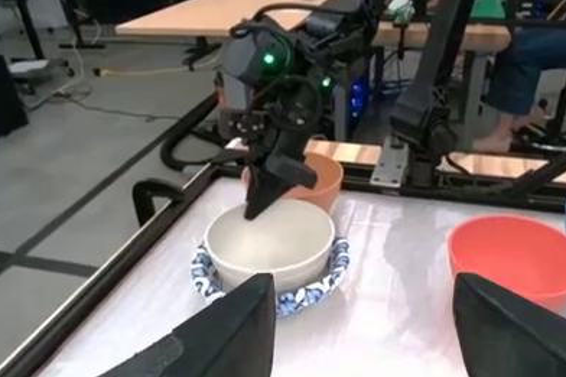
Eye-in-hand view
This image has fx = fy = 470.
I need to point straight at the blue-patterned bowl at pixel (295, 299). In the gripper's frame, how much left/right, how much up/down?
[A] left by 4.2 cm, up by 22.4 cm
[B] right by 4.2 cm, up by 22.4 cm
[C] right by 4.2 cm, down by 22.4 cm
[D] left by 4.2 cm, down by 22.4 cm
D
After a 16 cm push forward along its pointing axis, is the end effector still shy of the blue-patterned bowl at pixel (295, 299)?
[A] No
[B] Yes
B
